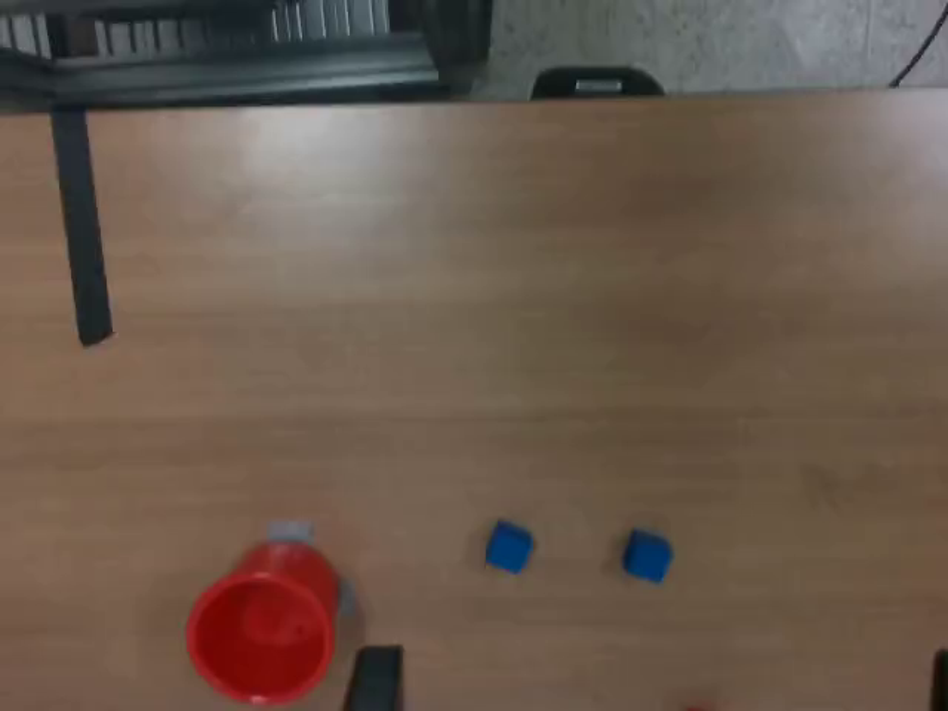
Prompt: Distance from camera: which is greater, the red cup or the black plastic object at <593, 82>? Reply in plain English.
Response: The black plastic object sits farther back.

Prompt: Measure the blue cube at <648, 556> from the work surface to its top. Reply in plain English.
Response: I'd say 27 mm.

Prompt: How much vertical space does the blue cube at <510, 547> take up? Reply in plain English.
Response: It stands 27 mm high.

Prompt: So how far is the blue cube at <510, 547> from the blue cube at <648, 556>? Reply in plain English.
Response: About 96 mm.

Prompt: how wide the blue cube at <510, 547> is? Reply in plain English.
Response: Best guess: 29 mm.

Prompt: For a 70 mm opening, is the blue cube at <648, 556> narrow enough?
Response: yes

